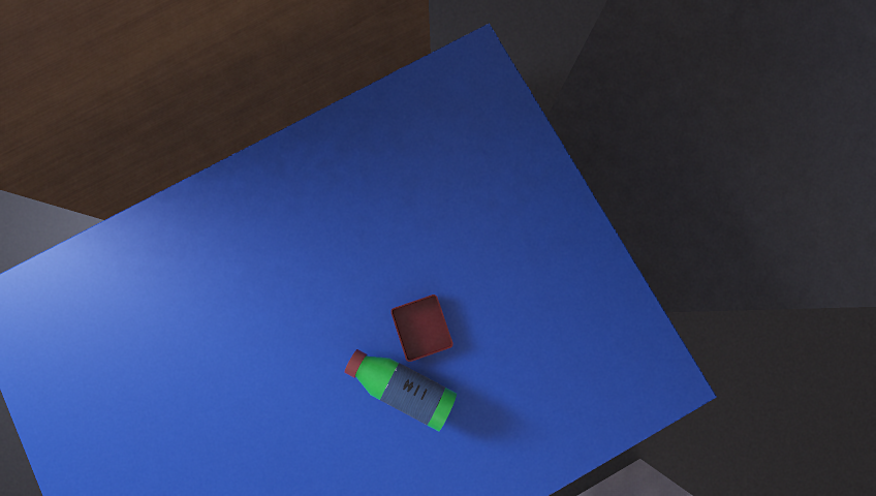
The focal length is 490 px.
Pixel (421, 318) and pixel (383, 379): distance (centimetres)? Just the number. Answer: 9
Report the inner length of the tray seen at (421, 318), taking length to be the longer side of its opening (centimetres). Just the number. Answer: 6
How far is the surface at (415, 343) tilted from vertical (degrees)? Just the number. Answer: 90
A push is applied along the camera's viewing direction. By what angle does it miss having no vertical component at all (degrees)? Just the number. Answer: 82
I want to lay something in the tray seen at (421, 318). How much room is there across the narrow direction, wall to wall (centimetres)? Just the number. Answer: 5
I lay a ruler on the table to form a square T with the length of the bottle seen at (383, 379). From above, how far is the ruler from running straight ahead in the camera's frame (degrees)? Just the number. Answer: 27
